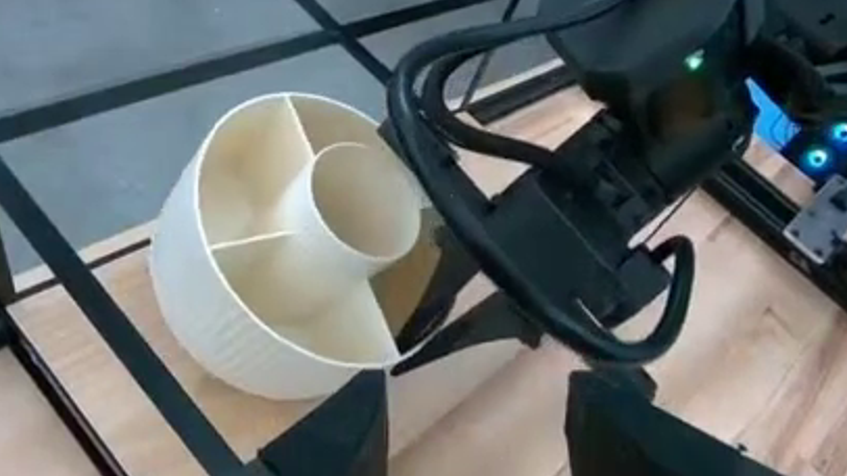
How distant is the cream organizer @ (278, 241) from the gripper fingertips in centimetres? Round it. Tell me briefly. -> roughly 25 cm
